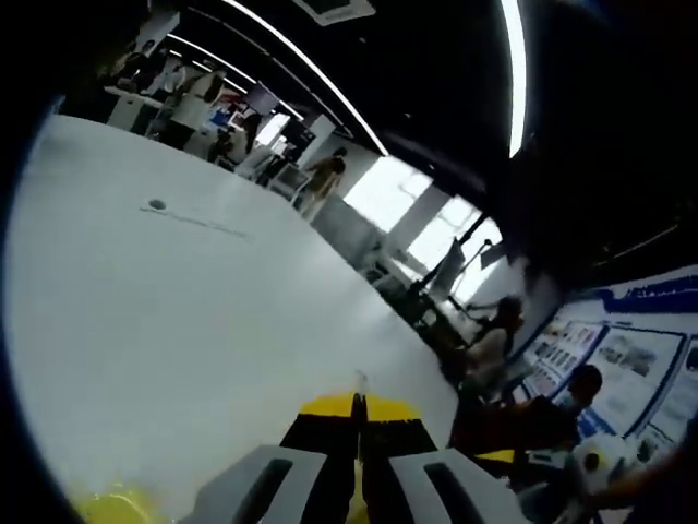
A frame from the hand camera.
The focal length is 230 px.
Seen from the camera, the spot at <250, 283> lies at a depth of 34 centimetres.
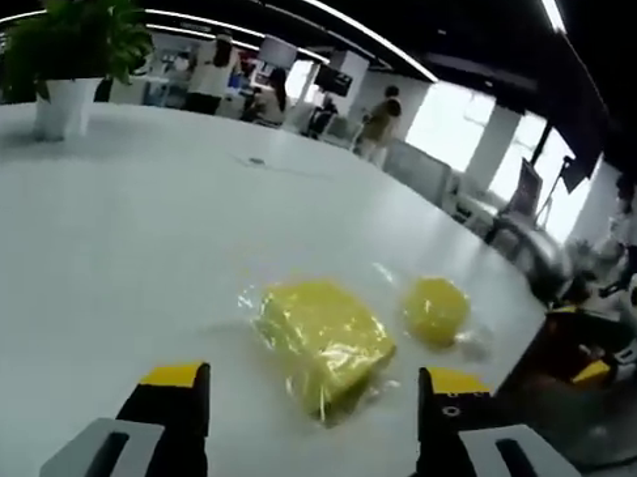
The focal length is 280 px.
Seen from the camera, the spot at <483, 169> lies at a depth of 425 centimetres.
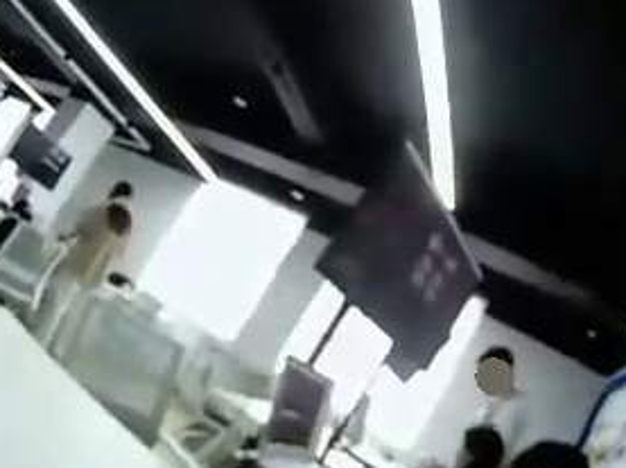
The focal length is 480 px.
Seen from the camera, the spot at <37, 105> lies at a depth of 629 centimetres.
